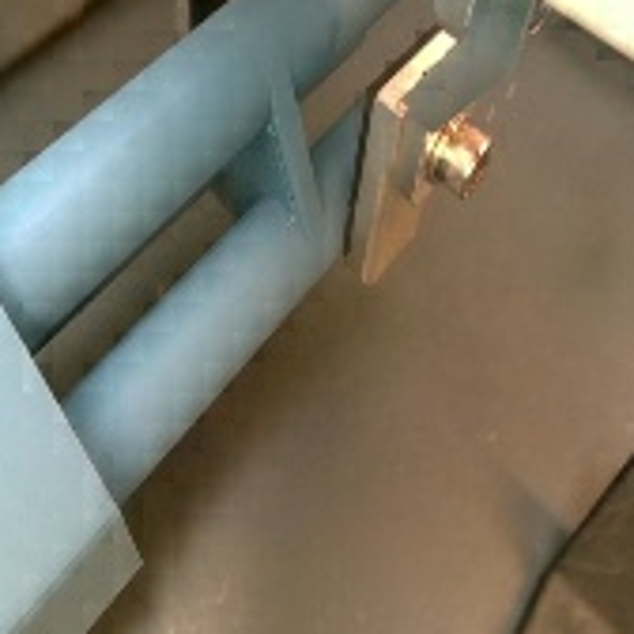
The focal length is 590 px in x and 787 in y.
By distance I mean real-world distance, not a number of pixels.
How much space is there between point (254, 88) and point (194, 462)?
0.080 metres

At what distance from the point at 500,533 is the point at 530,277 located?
6.3 cm

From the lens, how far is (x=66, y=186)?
0.317 ft

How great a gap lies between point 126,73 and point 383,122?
0.127 metres

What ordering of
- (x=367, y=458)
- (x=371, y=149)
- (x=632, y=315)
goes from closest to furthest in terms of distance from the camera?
(x=371, y=149), (x=367, y=458), (x=632, y=315)

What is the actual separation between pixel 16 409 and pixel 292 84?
73mm

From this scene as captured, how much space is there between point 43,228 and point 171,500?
78 mm

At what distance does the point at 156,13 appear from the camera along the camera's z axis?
220 mm

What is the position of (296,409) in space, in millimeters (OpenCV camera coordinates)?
(-6, 19, 168)

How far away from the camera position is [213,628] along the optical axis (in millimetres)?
146

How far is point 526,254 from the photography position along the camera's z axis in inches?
7.70

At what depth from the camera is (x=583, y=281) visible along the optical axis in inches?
7.65

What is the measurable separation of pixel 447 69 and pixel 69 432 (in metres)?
0.089

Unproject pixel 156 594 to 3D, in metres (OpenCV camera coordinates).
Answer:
(-0.040, 0.052, 0.147)

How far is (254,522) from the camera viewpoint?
156mm

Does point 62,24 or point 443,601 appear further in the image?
point 62,24

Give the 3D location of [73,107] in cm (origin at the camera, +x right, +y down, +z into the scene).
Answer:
(-8.6, -5.6, 20.0)

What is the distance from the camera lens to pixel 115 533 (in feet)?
0.340

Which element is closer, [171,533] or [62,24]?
[171,533]

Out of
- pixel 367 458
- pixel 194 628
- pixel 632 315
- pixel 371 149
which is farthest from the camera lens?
pixel 632 315

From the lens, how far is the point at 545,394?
179 millimetres

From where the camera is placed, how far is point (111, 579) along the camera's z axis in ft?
0.352
